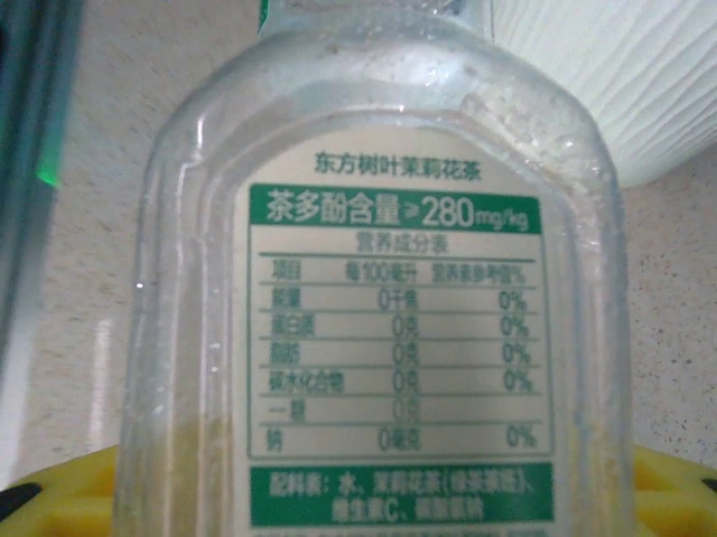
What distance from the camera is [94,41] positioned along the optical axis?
35.4 centimetres

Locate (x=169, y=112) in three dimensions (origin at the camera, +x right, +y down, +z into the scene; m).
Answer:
(-0.147, -0.124, 0.337)

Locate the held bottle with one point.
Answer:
[370, 224]

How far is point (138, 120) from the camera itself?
1.084 feet

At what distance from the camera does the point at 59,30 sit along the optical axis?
0.366 metres

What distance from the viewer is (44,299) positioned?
0.890 feet

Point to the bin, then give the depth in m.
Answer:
(629,90), 0.269 m

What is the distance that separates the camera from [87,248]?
287mm

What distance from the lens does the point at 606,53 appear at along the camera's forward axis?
258 millimetres

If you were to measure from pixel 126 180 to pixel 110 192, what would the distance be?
0.014m

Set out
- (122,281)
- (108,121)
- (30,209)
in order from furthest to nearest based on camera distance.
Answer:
(108,121) > (30,209) > (122,281)

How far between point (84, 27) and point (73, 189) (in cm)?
15.9

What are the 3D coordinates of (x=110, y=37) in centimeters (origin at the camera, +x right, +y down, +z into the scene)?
(-20.6, -19.5, 35.8)

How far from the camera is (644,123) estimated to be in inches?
11.30

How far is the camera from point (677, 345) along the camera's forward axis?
0.315m

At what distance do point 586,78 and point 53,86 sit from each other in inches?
15.49

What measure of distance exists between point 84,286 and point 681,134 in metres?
0.407

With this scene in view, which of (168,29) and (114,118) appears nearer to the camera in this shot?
(114,118)

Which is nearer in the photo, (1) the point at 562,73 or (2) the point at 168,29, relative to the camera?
(1) the point at 562,73
